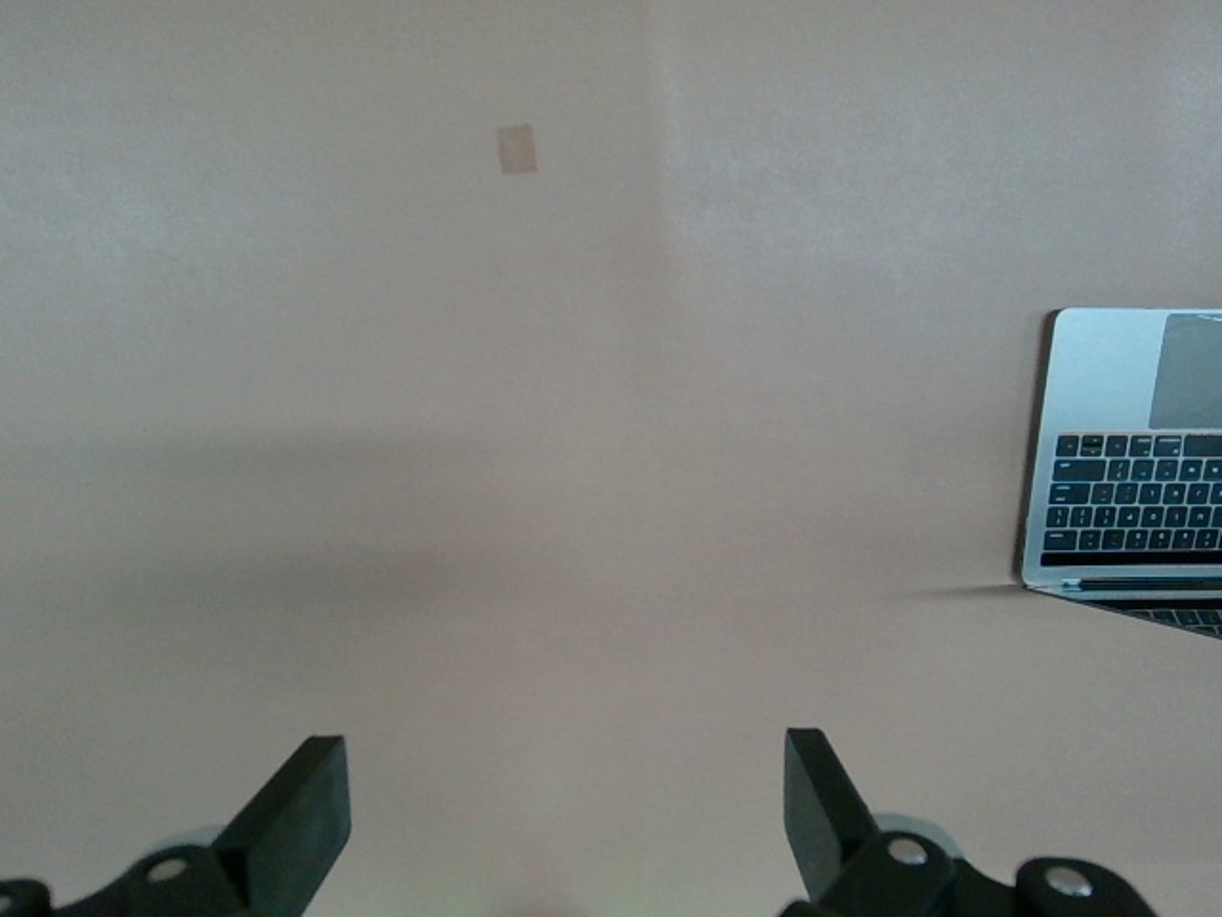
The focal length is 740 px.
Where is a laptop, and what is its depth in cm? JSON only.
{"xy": [1121, 533], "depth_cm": 56.2}
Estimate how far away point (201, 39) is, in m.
0.465
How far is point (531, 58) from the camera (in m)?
0.477
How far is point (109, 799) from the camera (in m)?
0.572
